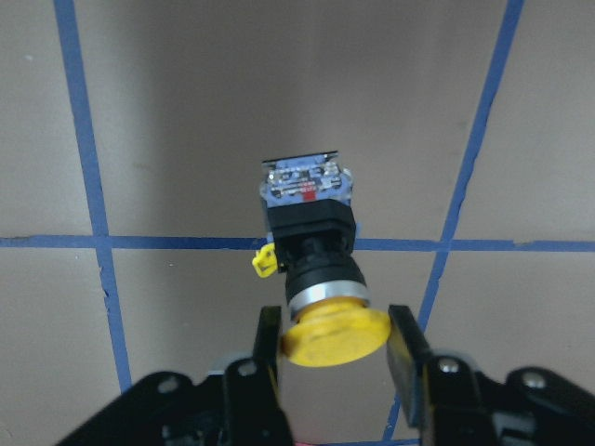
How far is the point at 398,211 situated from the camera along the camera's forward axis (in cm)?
28.7

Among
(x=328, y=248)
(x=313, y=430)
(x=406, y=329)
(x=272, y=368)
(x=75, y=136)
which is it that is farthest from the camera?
(x=313, y=430)

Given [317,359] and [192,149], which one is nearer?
[317,359]

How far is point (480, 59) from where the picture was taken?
0.800 feet

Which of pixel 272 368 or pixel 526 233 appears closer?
pixel 272 368

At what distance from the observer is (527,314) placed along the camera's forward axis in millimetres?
348

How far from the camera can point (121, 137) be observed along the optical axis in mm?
245

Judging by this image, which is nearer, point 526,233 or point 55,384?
point 526,233

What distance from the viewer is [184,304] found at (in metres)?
0.309

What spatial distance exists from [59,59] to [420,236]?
0.241m

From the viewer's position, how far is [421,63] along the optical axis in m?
0.240

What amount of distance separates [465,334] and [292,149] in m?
0.214

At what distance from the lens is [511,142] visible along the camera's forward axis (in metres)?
0.271

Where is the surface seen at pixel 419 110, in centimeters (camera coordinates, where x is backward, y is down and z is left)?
(-25.3, -6.7, -7.0)

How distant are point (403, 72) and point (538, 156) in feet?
0.365

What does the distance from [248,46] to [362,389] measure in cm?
29.0

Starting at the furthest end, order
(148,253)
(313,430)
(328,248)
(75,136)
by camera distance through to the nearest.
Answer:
(313,430)
(148,253)
(75,136)
(328,248)

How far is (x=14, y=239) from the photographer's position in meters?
0.271

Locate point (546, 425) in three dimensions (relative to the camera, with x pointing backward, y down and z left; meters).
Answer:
(-0.098, 0.046, -0.056)

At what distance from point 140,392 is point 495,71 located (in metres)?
0.246

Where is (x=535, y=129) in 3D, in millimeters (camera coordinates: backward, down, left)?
(-268, -59, -146)

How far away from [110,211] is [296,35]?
153mm

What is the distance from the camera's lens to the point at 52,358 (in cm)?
31.9
